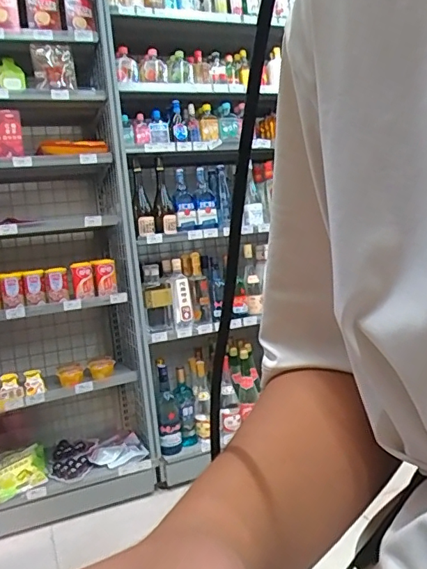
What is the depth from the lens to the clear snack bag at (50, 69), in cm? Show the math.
Opposite edges: (32, 66), (75, 66)
True span across the line of sight ≈ 13.5 cm
Span in pixels = 75 - 32 = 43 px
Focal length ≈ 470 px
Distance = focal length × true span / span in pixels = 470 × 13.5 / 43 = 147.6 cm
